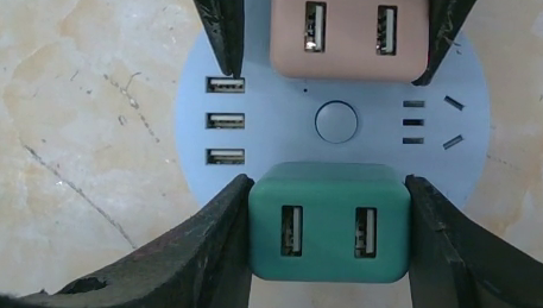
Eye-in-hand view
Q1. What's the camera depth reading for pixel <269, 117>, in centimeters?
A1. 17.2

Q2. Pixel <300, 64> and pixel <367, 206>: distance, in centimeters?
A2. 3.8

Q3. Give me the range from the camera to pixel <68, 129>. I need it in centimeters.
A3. 20.6

